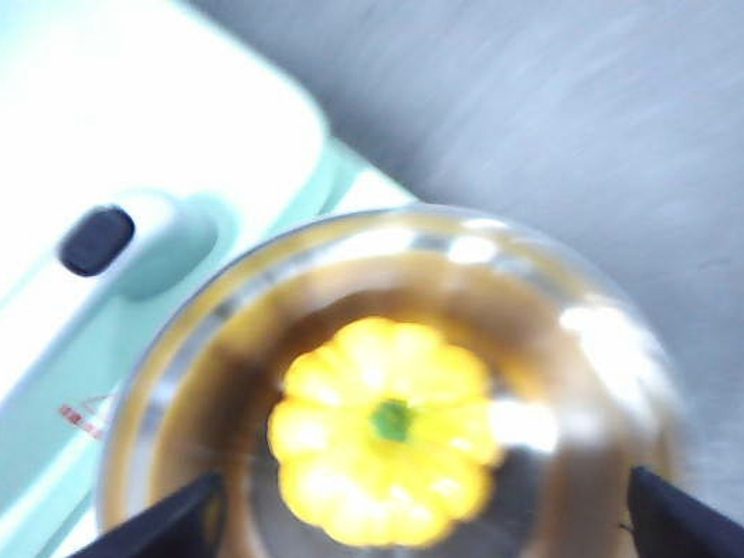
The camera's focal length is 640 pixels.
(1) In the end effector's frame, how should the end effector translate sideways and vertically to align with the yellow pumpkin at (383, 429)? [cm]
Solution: left: 1.4, down: 2.7
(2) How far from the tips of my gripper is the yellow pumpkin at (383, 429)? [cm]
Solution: 7.8
